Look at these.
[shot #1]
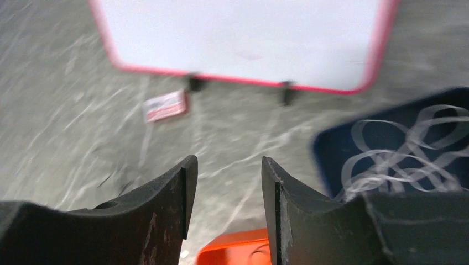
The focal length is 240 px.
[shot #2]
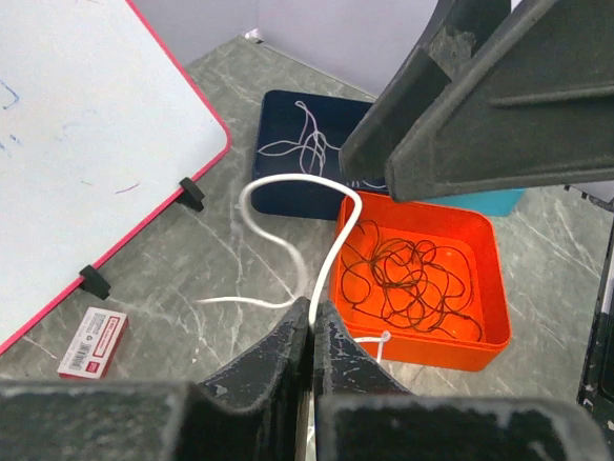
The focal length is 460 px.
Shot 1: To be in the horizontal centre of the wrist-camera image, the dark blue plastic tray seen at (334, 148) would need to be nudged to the left.
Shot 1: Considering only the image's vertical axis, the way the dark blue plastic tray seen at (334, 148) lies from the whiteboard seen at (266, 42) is down.
